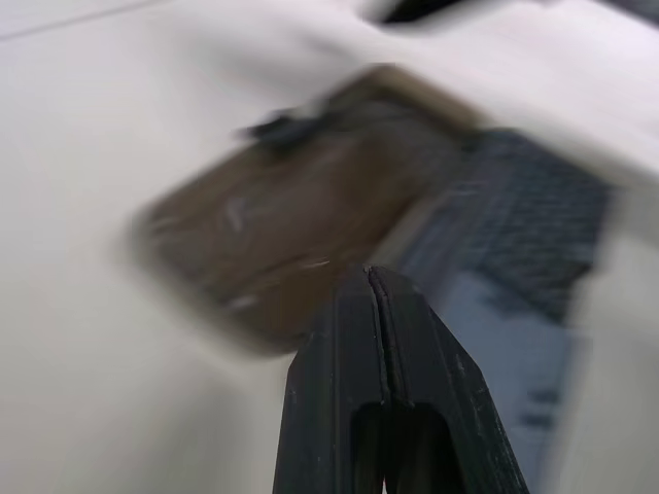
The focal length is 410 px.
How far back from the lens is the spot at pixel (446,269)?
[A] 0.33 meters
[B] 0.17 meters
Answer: B
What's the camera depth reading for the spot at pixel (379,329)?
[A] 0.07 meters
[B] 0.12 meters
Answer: A
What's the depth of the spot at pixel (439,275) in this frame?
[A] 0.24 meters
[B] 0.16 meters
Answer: B
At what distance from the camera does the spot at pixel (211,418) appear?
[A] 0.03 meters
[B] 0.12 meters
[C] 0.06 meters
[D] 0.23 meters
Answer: B
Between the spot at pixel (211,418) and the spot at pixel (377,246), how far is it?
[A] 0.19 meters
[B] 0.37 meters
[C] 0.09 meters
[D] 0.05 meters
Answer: C
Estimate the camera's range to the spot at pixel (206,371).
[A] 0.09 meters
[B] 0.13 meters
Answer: B
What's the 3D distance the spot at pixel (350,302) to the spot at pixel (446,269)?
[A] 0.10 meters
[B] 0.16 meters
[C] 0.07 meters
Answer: A
